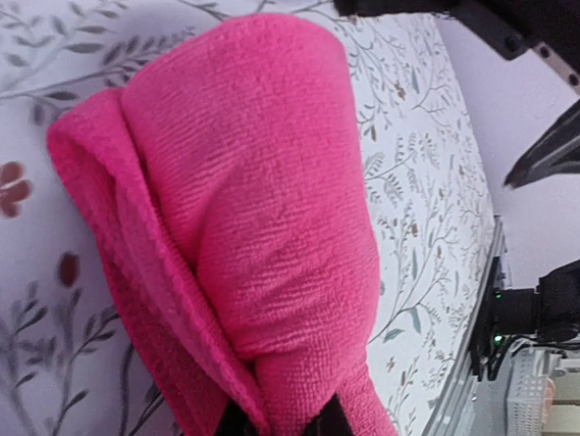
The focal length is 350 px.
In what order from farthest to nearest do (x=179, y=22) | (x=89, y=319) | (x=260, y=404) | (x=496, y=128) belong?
1. (x=496, y=128)
2. (x=179, y=22)
3. (x=89, y=319)
4. (x=260, y=404)

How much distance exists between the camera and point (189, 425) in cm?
9.4

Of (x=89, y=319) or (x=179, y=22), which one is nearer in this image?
(x=89, y=319)

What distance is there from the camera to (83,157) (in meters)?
0.07

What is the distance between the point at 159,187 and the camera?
7.0cm

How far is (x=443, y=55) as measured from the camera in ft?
1.40

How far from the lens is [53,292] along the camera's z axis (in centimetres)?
7.9

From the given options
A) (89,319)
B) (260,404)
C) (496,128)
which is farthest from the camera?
(496,128)

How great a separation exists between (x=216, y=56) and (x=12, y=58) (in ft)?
0.23

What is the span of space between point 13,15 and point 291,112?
3.78 inches

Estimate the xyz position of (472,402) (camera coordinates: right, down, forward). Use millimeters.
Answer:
(224, 228, 348)

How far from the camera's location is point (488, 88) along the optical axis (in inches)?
18.38

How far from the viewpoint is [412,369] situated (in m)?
0.23

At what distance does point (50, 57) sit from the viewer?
8.2 cm

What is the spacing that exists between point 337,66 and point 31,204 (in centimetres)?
8.8

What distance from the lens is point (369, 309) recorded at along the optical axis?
0.247ft

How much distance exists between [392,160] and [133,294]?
19.7 centimetres

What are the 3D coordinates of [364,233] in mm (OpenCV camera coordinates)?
(17, 3, 76)

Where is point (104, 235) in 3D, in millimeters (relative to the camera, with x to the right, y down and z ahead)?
(-50, 5, 84)

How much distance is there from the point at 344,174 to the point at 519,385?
749mm

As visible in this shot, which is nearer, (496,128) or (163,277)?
(163,277)

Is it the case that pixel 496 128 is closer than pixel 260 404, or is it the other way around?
pixel 260 404

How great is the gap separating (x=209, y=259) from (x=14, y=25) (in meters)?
0.10
